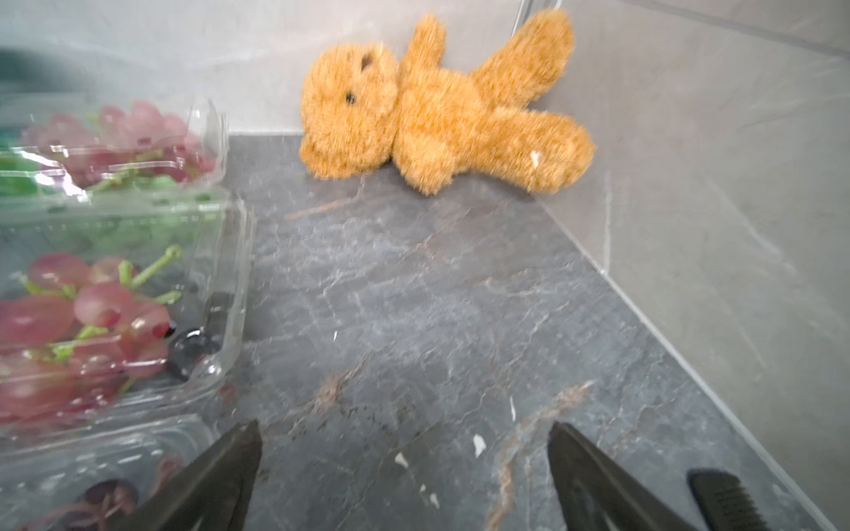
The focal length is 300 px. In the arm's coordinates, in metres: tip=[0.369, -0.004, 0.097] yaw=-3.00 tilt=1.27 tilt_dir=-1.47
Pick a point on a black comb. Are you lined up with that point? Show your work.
Black comb: at (730, 513)
Spot straight below the gripper: (388, 498)
Error right in the picture ≈ 0.202 m
Error up in the picture ≈ -0.001 m
Picture right, in the arm's axes = (cos(yaw), sin(yaw)) = (cos(-3.00), sin(-3.00)) = (-0.990, -0.141)
Picture up, in the arm's axes = (-sin(yaw), cos(yaw)) = (0.141, -0.990)
Move = error right × picture right + error up × picture up = 0.202 × (-0.990, -0.141) + (-0.001) × (0.141, -0.990) = (-0.200, -0.027) m
New position = tip + move = (0.369, -0.004) + (-0.200, -0.027) = (0.169, -0.031) m
Length of the move = √((-0.200)² + (-0.027)²) = 0.202 m
Lined up (within 0.02 m)? 0.202 ≥ 0.02, so no
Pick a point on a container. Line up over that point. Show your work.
Container: at (81, 144)
Spot straight below the gripper: (388, 498)
Error right in the picture ≈ -0.222 m
Error up in the picture ≈ 0.161 m
Picture right, in the arm's axes = (cos(yaw), sin(yaw)) = (cos(-3.00), sin(-3.00)) = (-0.990, -0.141)
Picture up, in the arm's axes = (-sin(yaw), cos(yaw)) = (0.141, -0.990)
Move = error right × picture right + error up × picture up = -0.222 × (-0.990, -0.141) + 0.161 × (0.141, -0.990) = (0.242, -0.128) m
New position = tip + move = (0.369, -0.004) + (0.242, -0.128) = (0.611, -0.132) m
Length of the move = √(0.242² + (-0.128)²) = 0.274 m
Lined up already (within 0.02 m)? 0.274 ≥ 0.02, so no
